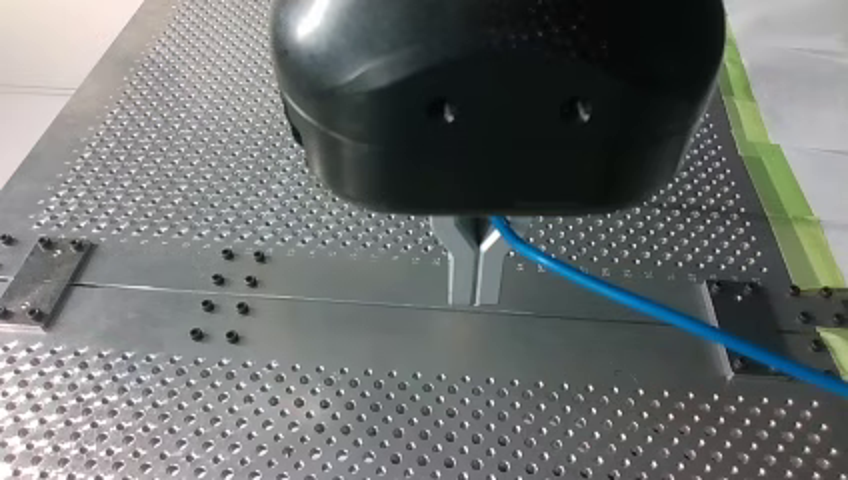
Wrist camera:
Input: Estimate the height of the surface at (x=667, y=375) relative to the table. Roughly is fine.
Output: 0 centimetres
